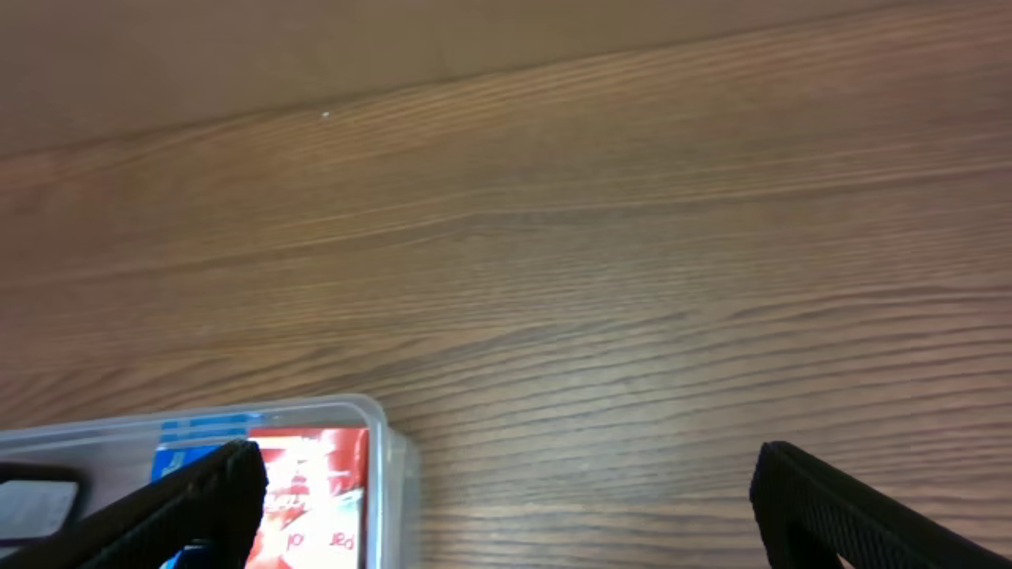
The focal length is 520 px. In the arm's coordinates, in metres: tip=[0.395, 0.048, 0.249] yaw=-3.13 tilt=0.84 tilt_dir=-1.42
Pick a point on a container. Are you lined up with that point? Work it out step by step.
Container: pixel (75, 443)
Where the gripper would land if lowered vertically: (564, 493)
Gap right in the picture ≈ -0.302 m
Gap up in the picture ≈ 0.024 m
Picture right, in the arm's axes = (cos(yaw), sin(yaw)) = (cos(-3.13), sin(-3.13)) = (-1.000, -0.012)
Picture up, in the arm's axes = (-sin(yaw), cos(yaw)) = (0.012, -1.000)
Move = gap right × picture right + gap up × picture up = -0.302 × (-1.000, -0.012) + 0.024 × (0.012, -1.000) = (0.302, -0.020) m
Goal = tip + move = (0.395, 0.048) + (0.302, -0.020) = (0.697, 0.028) m
Length of the move = √(0.302² + (-0.020)²) = 0.303 m
Lined up (within 0.02 m)? 0.303 ≥ 0.02, so no
